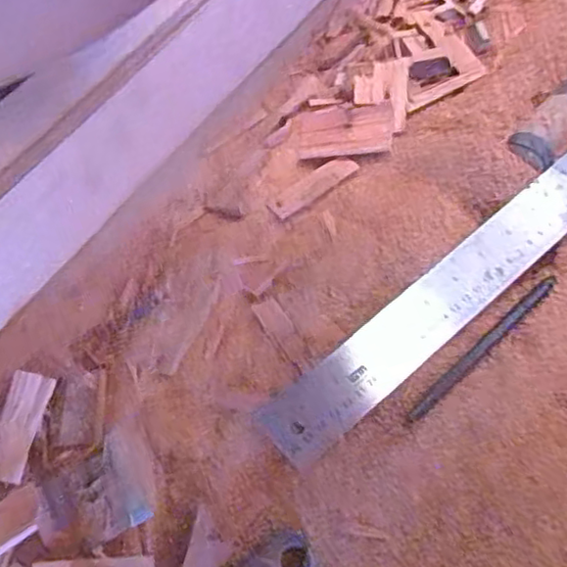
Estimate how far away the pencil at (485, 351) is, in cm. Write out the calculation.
Opposite edges: (406, 422), (554, 277)
Real size parallel to the image plane ~ 12.0 cm
Apparent size = sqrt((554 - 406)**2 + (422 - 277)**2) = 207 px
Focal length ~ 650 px
Distance from the camera = focal length * real size / apparent size = 650 * 12.0 / 207 = 37.7 cm
